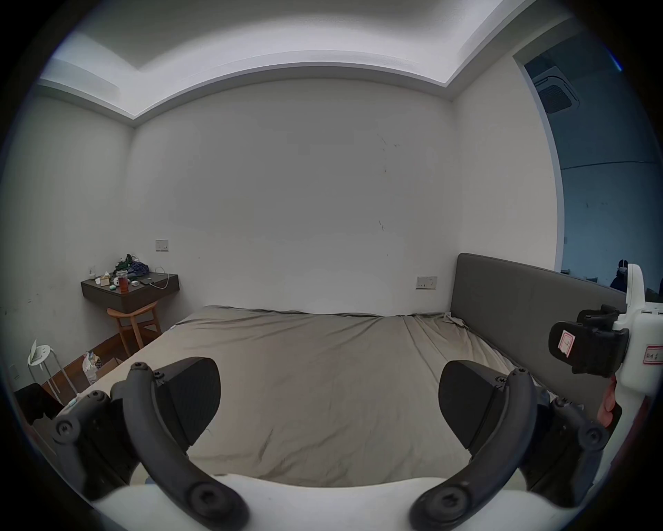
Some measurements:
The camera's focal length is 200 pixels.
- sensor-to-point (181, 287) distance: 1.34 m
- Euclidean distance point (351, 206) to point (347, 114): 0.71 m
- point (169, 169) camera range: 1.16 m
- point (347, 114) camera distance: 1.15 m
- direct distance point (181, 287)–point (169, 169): 1.03 m
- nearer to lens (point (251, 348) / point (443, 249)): point (251, 348)
